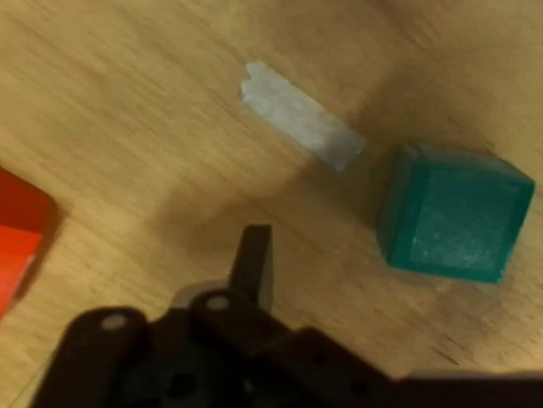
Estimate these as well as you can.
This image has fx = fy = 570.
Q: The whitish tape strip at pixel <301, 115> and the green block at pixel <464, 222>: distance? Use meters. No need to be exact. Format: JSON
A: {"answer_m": 0.06}
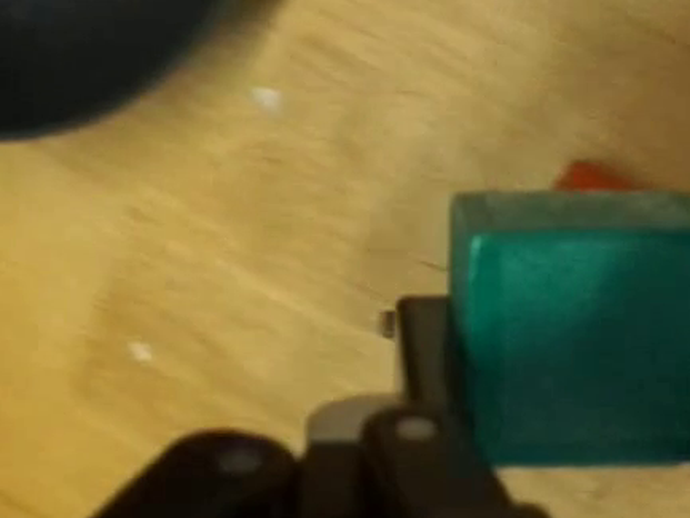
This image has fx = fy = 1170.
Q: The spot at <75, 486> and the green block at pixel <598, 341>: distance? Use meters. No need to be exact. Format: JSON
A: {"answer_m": 0.29}
